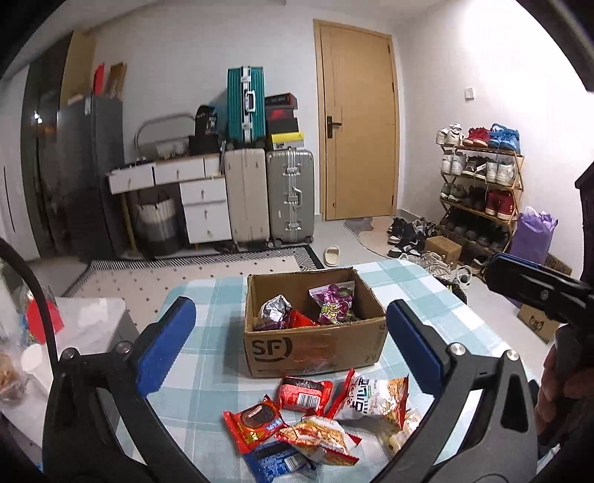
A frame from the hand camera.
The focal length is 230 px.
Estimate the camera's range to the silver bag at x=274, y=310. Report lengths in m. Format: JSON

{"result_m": 0.44}

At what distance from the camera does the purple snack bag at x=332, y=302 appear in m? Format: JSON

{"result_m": 0.48}

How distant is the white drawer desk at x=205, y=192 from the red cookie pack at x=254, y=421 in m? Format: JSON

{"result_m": 1.92}

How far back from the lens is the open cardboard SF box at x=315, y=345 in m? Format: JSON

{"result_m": 0.34}

